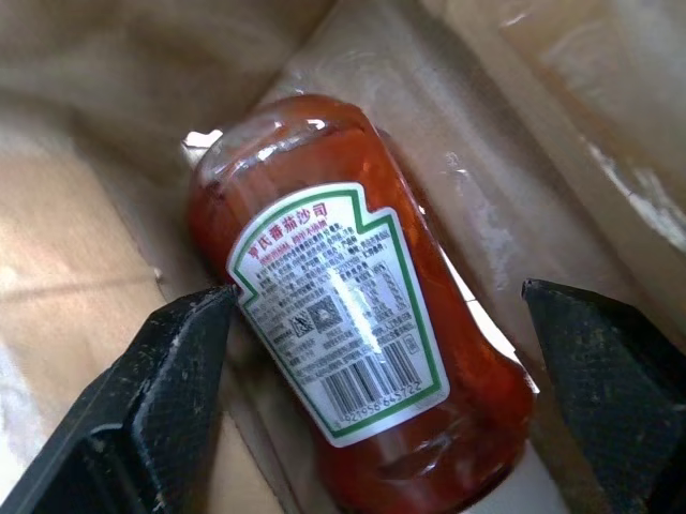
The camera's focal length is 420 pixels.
Q1. What distance is there between the spot at [378, 394] and the bottle @ [343, 352]?
[a] 1.3 centimeters
[b] 2.3 centimeters
A1. a

Q2. Can you estimate how far the white label @ [343, 322] is from the spot at [54, 299]?
[a] 2.9 centimeters
[b] 12.0 centimeters
[c] 5.9 centimeters
A2. c

Q3. What is the depth value of the bottle @ [343, 352]?
[a] 19.0 centimeters
[b] 2.5 centimeters
[c] 4.9 centimeters
[d] 9.6 centimeters
A3. d

Q4. farther from camera: the white label @ [343, 322] than the spot at [31, 389]?
[a] Yes
[b] No
A4. a

Q5. is the spot at [238, 131] behind the spot at [63, 273] depth-wise
[a] No
[b] Yes
A5. b

Q6. I'd like the distance from the camera to the spot at [531, 259].
[a] 11.6 centimeters
[b] 35.4 centimeters
[c] 20.2 centimeters
A6. a

Q7. Say the depth of the spot at [397, 391].
[a] 15.2 centimeters
[b] 9.7 centimeters
A7. b

Q8. Measure the straight-line distance from the spot at [531, 259] to the spot at [238, 131].
[a] 33.7 centimeters
[b] 16.9 centimeters
[c] 8.5 centimeters
A8. c

